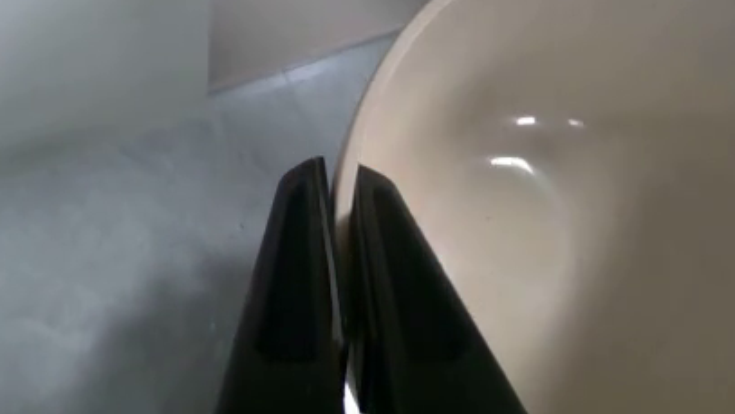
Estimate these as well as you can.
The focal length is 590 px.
1. Give me the difference in range between the surface at x=91, y=275 and the surface at x=719, y=234, the first being farther.
a: 44.8 cm
b: 80.9 cm
a
2. Is it the surface at x=112, y=413 or the surface at x=647, y=169 that's closer to the camera?
a: the surface at x=647, y=169
b: the surface at x=112, y=413
a
3. what's the real distance the surface at x=324, y=87 to the surface at x=647, y=169
a: 112.2 cm
b: 58.8 cm
c: 30.8 cm
b
4. Where along the depth axis is the bowl at x=620, y=241, counting from the camera?
a: 18.6 cm
b: 26.4 cm
c: 9.3 cm
d: 13.1 cm
a
